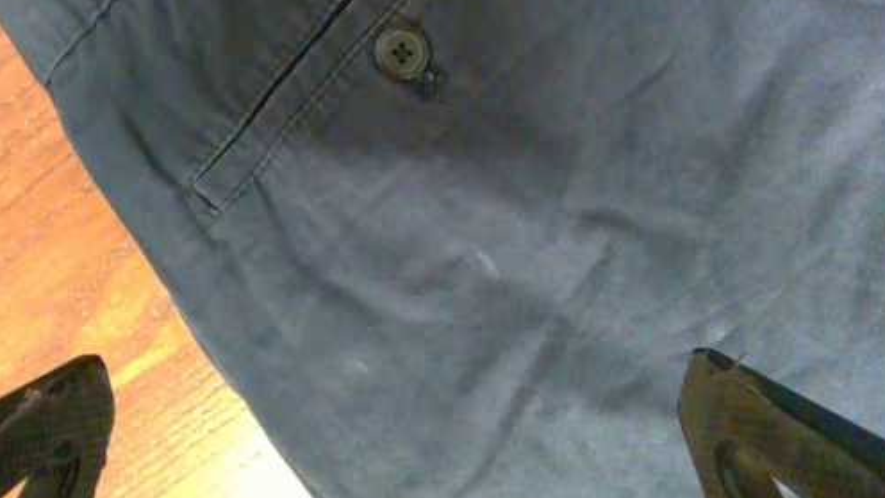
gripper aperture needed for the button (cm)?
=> 1.5 centimeters
